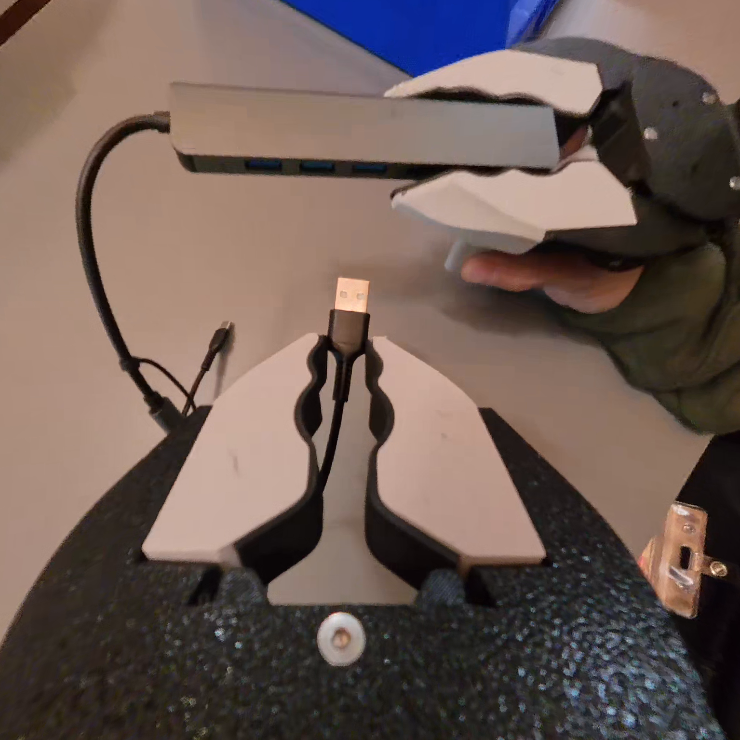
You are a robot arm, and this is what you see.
Looking through the camera, the spot at pixel (489, 558) is about 2.5 inches away.
From the spot at pixel (444, 417) to the spot at pixel (80, 75) it is 15.1 inches.
The camera is separated from the spot at pixel (80, 75) by 11.1 inches.
The distance between the lens and the spot at pixel (394, 505) is 2.8 inches.
